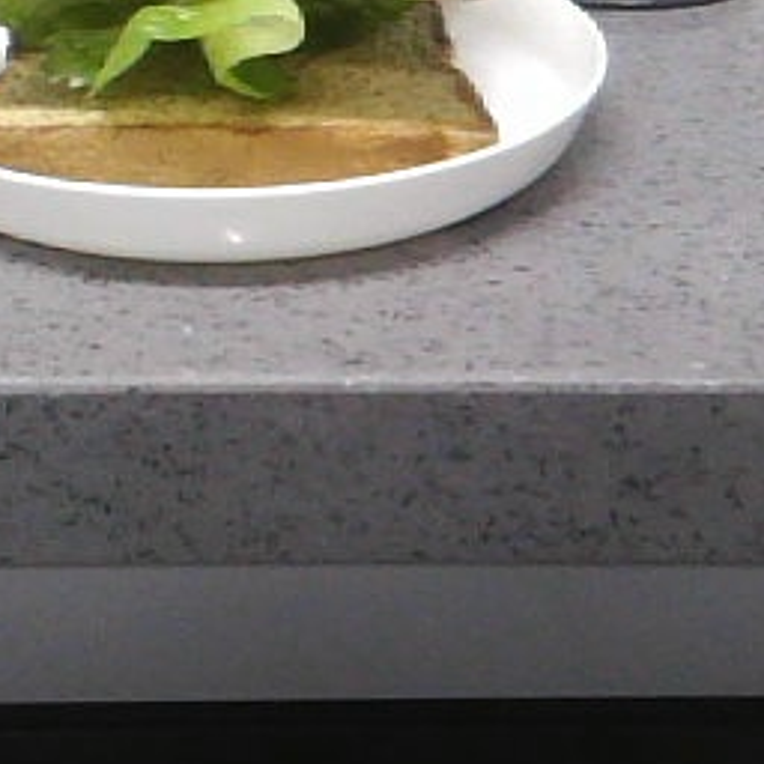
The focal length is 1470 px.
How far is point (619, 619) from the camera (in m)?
0.304
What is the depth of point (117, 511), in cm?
26.7
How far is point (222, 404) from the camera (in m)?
0.259
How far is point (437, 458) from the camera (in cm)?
26.3
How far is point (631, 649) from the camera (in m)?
0.307
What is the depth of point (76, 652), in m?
0.306
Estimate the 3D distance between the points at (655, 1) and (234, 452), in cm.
23.8
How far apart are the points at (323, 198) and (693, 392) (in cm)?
7.7
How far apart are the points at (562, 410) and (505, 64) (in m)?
0.153
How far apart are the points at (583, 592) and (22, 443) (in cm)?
12.0
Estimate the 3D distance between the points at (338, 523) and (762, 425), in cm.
7.8
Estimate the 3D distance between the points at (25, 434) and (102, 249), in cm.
4.3
